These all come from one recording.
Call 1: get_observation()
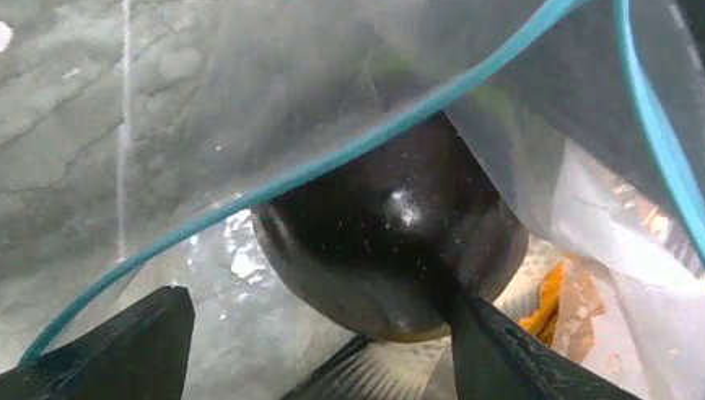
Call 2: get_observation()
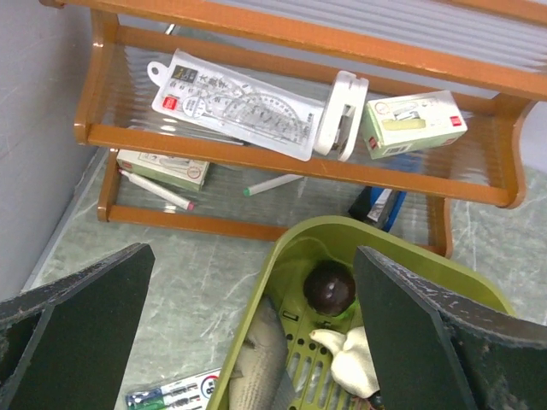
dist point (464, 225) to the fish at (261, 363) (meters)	0.404
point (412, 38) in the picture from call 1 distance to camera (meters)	0.165
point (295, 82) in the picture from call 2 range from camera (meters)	0.431
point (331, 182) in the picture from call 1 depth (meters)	0.141
